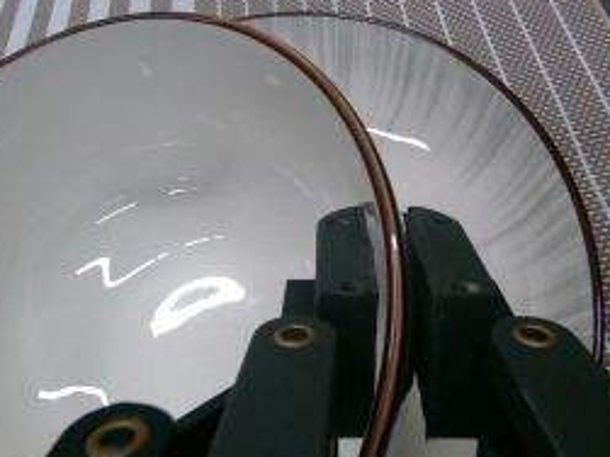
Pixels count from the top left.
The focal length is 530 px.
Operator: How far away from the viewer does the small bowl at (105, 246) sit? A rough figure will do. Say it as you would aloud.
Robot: eighteen centimetres
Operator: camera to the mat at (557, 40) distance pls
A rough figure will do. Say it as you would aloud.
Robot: seventeen centimetres
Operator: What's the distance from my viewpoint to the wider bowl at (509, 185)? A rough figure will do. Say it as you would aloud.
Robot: thirteen centimetres
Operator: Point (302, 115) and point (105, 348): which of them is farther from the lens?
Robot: point (105, 348)
